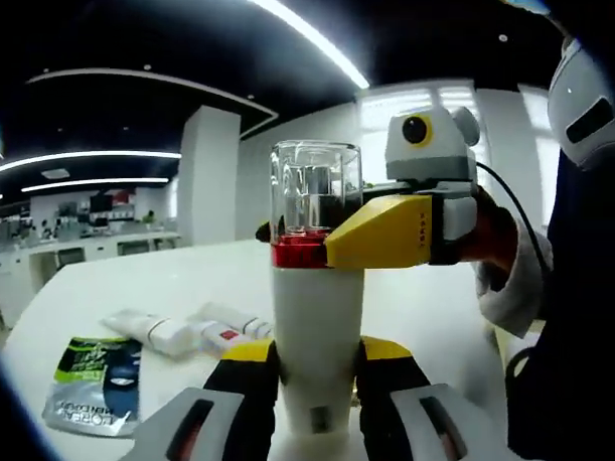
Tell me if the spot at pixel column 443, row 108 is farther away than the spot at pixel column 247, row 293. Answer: no
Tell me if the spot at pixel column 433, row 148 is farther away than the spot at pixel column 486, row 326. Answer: no
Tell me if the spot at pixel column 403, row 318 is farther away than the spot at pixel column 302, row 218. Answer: yes
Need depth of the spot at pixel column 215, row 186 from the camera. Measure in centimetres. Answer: 267.1 cm, roughly.
